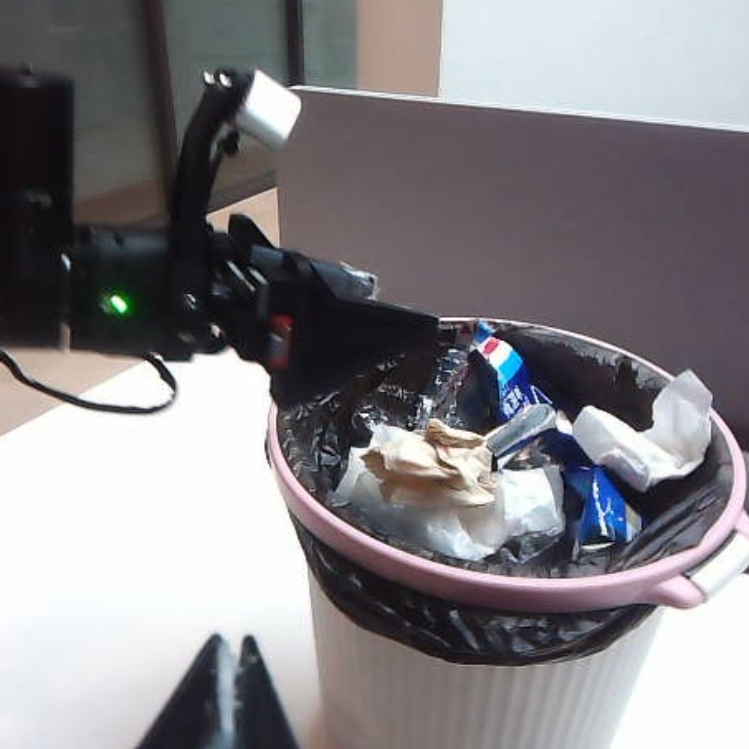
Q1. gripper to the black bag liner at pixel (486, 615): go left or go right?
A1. Right.

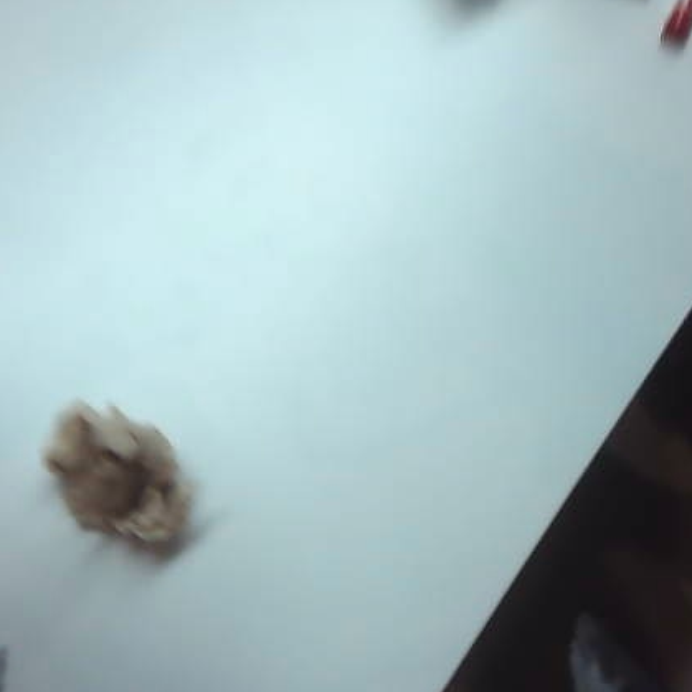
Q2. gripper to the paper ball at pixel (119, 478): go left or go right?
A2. Left.

